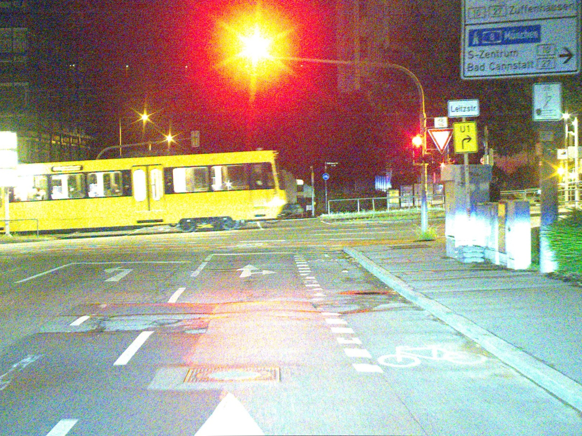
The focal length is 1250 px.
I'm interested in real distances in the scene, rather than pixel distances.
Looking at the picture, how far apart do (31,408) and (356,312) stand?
794 centimetres

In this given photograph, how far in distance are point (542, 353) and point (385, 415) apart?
281 cm

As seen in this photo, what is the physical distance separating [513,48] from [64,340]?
386 inches

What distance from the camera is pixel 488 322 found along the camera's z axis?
13.7m

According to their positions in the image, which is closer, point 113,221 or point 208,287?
point 208,287

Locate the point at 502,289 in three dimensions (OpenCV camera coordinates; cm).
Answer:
(300, 101, 1762)

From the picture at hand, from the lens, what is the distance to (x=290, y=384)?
10.1 m

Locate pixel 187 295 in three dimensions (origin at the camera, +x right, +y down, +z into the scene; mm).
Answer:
(-1605, 1192, 19324)

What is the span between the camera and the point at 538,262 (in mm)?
21142

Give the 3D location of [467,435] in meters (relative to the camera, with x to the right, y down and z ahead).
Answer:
(1.15, 1.41, 8.10)

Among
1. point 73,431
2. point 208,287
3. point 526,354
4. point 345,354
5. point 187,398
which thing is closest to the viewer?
point 73,431

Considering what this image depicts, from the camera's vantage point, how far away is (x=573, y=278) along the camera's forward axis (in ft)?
61.4

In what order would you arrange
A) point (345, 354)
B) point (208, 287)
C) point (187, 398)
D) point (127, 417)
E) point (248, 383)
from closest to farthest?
point (127, 417) → point (187, 398) → point (248, 383) → point (345, 354) → point (208, 287)

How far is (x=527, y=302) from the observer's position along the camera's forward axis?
51.2 feet

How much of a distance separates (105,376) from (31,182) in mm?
45200

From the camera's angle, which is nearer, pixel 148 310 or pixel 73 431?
pixel 73 431

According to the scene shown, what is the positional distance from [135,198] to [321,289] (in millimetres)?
36324

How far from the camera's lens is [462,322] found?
1399 cm

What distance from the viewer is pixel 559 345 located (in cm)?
1158

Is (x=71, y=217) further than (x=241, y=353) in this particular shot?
Yes

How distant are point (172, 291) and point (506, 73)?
6.43 meters

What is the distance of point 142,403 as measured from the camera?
9.22 m

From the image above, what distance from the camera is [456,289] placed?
18.0 m
